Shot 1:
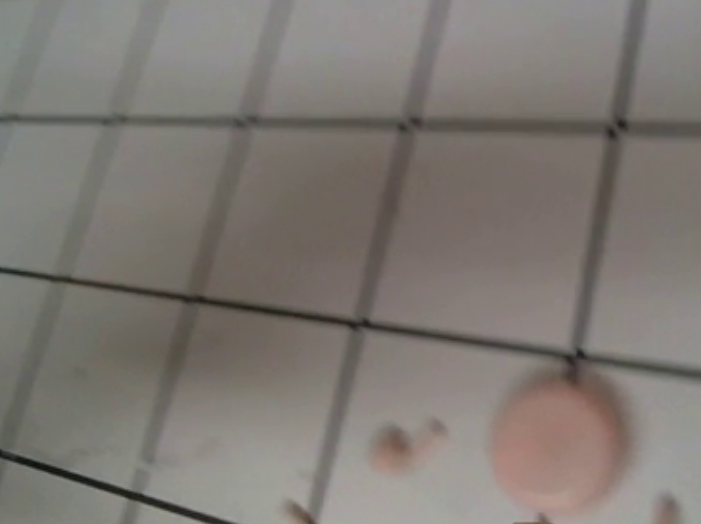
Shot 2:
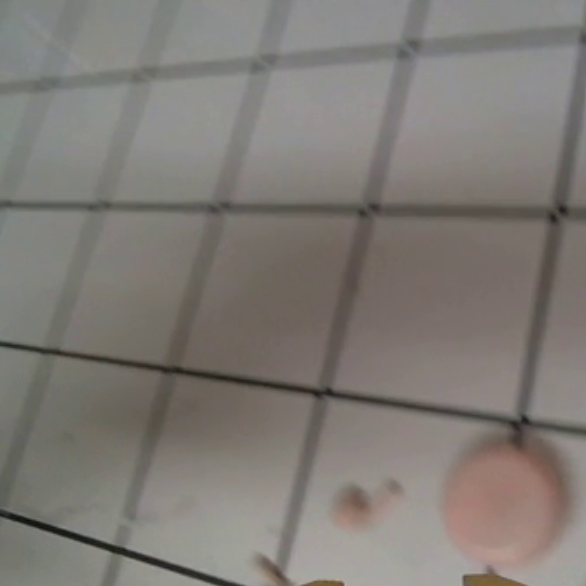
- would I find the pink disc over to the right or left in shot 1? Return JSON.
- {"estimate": "right"}
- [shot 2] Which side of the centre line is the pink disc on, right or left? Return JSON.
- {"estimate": "right"}
